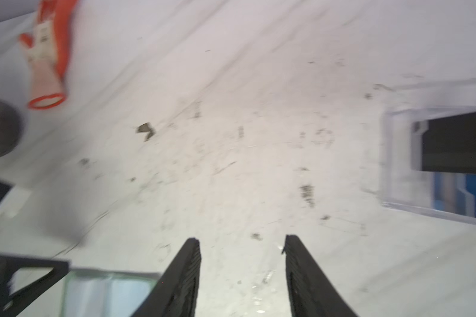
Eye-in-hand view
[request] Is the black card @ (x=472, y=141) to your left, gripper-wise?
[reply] No
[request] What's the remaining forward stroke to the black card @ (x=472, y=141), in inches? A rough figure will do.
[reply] 4 inches
